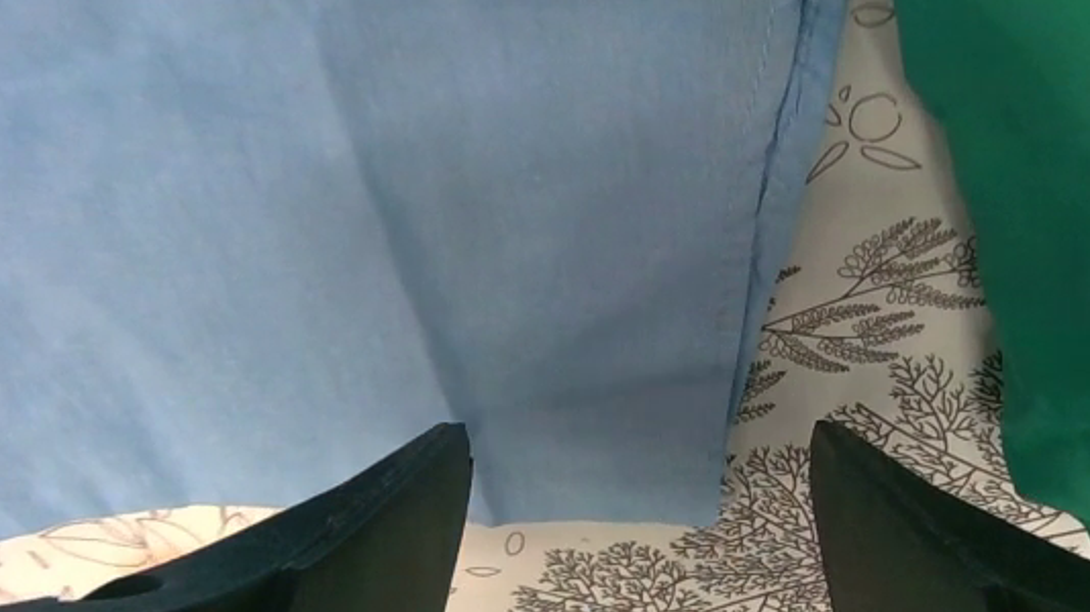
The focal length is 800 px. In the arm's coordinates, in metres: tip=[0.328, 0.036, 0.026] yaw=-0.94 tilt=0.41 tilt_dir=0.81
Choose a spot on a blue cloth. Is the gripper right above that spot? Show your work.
Blue cloth: at (388, 137)
Where the gripper would land: (643, 408)
Gap right in the image ≈ -0.044 m
Gap up in the image ≈ 0.053 m
Image right, in the arm's axes = (cos(yaw), sin(yaw)) = (cos(-0.94), sin(-0.94)) = (0.590, -0.808)
Image up, in the arm's axes = (-sin(yaw), cos(yaw)) = (0.808, 0.590)
Move = gap right × image right + gap up × image up = -0.044 × (0.590, -0.808) + 0.053 × (0.808, 0.590) = (0.017, 0.067) m
New position = tip + move = (0.328, 0.036) + (0.017, 0.067) = (0.345, 0.103) m
Length of the move = √(0.017² + 0.067²) = 0.069 m
Lined up (within 0.02 m)? 0.069 ≥ 0.02, so no
